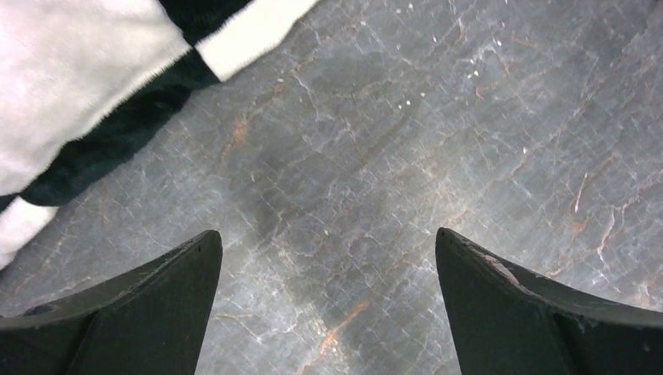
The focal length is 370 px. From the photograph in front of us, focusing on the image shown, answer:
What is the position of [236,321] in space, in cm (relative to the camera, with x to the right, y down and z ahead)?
(-7.4, 10.5, 28.7)

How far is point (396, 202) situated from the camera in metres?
0.293

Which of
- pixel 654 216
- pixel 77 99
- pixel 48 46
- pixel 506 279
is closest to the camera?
pixel 506 279

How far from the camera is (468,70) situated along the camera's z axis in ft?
0.971

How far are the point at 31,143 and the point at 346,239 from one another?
208 mm

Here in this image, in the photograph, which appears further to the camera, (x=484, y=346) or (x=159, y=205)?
(x=159, y=205)

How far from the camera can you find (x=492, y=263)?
0.104 m

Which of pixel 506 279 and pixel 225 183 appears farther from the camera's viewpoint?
pixel 225 183

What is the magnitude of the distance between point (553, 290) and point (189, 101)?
0.891ft

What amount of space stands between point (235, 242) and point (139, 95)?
0.124 metres

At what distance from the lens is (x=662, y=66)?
30.4cm

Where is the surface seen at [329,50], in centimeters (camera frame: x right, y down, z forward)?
(-0.1, -10.7, 29.0)

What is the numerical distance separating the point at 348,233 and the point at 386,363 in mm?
110

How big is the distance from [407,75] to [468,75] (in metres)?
0.050

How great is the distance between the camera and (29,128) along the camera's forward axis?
18.8 cm

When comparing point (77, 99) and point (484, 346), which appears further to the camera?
point (77, 99)

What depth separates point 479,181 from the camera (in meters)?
0.297

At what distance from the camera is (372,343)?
0.293 m

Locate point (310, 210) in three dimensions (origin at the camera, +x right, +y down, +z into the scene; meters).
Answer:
(-0.017, 0.018, 0.290)

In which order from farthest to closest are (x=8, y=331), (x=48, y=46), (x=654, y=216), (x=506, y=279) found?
(x=654, y=216) > (x=48, y=46) > (x=506, y=279) > (x=8, y=331)

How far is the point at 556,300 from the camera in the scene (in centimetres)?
7.8

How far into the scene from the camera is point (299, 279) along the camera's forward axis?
0.290 metres

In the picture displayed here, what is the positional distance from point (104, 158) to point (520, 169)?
30.7cm
